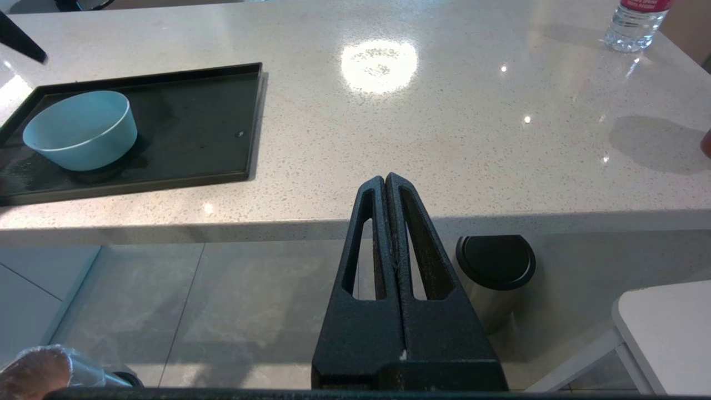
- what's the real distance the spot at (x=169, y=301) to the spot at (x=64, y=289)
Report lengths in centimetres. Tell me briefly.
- The spot at (x=64, y=289) lies at a distance from the spot at (x=169, y=301) of about 31.7 centimetres.
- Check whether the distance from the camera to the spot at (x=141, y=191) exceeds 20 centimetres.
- yes
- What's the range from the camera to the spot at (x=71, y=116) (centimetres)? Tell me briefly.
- Measured from the camera, the spot at (x=71, y=116) is 47.2 centimetres away.
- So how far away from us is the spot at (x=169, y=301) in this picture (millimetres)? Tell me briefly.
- Along the camera's viewing axis, the spot at (x=169, y=301) is 1222 millimetres out.
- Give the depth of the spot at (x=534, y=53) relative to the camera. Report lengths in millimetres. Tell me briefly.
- The estimated depth of the spot at (x=534, y=53) from the camera is 574 millimetres.
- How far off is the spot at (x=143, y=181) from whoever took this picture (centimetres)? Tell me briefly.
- Relative to the camera, the spot at (x=143, y=181) sits at a depth of 41.8 centimetres.
